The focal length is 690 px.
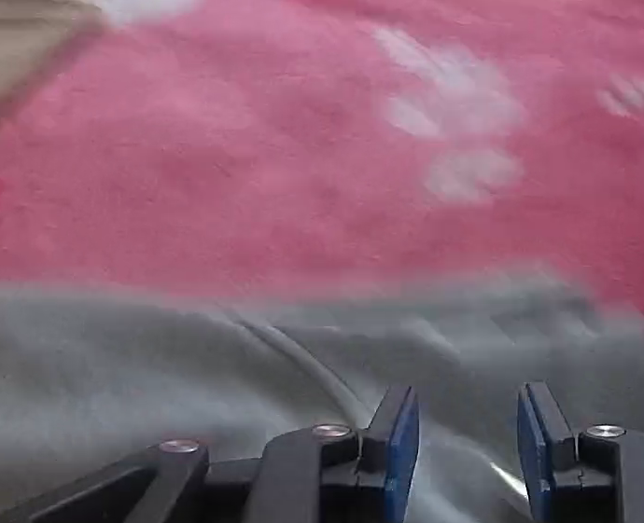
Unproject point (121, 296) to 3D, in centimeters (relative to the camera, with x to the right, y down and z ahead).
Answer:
(-8.1, 1.4, 27.3)

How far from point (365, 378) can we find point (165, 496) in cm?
15.4

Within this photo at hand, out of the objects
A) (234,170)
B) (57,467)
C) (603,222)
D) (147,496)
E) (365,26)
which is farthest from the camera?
(365,26)

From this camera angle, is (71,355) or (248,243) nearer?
(71,355)

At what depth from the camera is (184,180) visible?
377 mm

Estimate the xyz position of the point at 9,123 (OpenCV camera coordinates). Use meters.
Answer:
(-0.226, -0.093, 0.455)

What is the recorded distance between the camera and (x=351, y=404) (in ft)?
0.741

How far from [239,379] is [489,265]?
122mm

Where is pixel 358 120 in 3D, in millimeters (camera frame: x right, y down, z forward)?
(20, -79, 387)

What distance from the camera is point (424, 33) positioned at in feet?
1.469

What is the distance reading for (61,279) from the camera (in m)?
0.334

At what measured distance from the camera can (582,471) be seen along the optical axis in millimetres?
91

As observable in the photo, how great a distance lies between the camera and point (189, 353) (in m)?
0.251

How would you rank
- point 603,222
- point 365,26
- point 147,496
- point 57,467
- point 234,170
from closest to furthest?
point 147,496, point 57,467, point 603,222, point 234,170, point 365,26

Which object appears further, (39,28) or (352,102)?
(39,28)

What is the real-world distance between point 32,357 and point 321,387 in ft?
0.395

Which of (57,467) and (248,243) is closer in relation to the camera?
(57,467)

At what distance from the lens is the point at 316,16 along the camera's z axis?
48.9 cm

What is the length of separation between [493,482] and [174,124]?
0.999ft

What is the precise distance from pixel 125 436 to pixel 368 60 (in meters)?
0.294

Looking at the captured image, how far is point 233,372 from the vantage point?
0.244m

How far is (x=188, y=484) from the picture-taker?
0.082 metres

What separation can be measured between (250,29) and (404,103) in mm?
162
